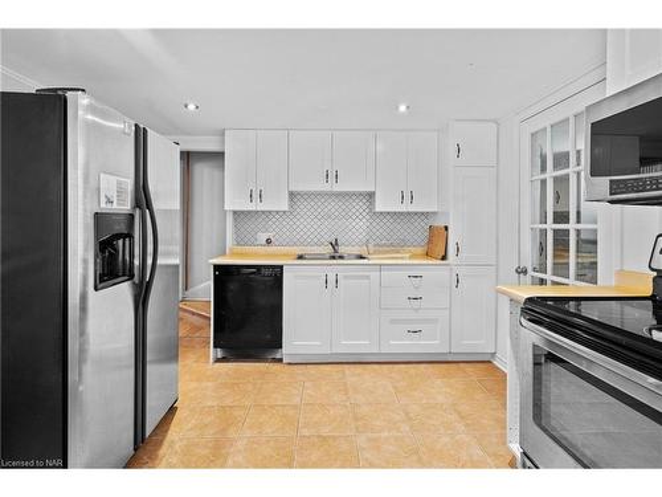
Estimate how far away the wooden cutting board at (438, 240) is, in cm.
393.0
